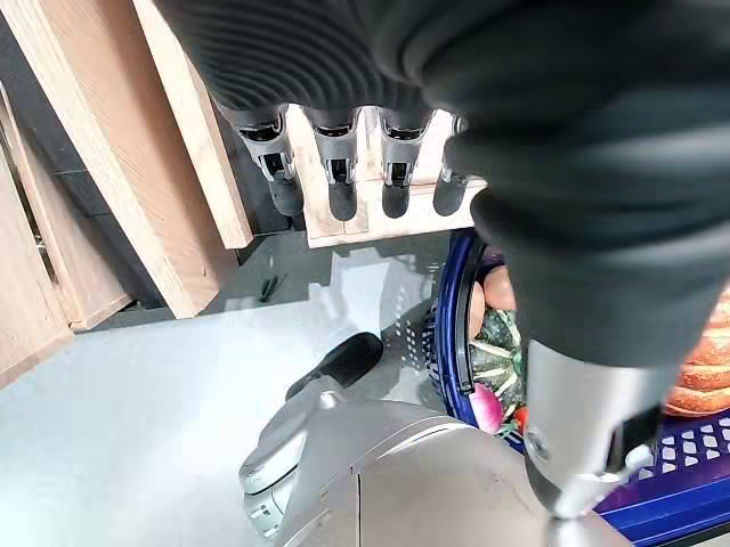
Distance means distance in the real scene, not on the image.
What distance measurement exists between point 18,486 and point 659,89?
3.096ft

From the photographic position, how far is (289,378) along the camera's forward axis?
665 millimetres

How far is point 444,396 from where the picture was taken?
35.2 cm

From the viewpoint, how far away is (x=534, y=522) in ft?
0.404

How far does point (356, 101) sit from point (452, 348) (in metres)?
0.299

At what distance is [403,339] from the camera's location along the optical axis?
686 millimetres

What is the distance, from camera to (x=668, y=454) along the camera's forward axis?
40.1cm

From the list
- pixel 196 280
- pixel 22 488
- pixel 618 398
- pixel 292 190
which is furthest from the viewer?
pixel 22 488

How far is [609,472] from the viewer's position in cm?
6.6

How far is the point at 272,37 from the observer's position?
6.2 centimetres

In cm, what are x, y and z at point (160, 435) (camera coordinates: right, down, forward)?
(-37.6, 25.2, 64.3)

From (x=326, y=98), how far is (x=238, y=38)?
0.021 meters

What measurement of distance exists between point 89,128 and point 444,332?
310 millimetres

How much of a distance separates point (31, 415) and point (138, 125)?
671mm

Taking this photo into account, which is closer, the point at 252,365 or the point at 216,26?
the point at 216,26

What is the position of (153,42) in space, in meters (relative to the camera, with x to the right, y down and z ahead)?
(-0.123, -0.143, 0.203)

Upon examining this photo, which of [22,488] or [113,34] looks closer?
[113,34]

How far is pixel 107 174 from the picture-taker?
8.87 inches

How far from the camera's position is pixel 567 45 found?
0.040 m

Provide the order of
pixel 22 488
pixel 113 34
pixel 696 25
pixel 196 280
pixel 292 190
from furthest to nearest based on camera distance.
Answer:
pixel 22 488 > pixel 196 280 > pixel 113 34 > pixel 292 190 > pixel 696 25

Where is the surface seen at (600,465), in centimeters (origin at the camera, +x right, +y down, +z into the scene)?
(4.2, 3.2, 6.6)

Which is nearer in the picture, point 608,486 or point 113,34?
point 608,486

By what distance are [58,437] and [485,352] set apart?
0.740 meters
